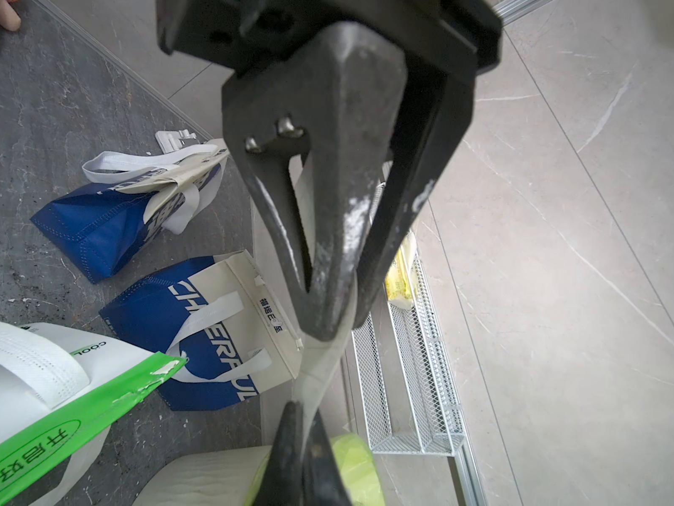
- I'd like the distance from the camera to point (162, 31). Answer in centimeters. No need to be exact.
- Point (162, 31) sits about 7 cm away.
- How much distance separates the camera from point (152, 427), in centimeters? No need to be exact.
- Around 42 cm.
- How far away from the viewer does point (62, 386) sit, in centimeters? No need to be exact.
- 16 cm from the camera.
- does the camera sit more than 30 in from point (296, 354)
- No
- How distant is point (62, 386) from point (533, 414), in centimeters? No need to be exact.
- The distance is about 61 cm.
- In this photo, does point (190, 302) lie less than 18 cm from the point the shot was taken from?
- No
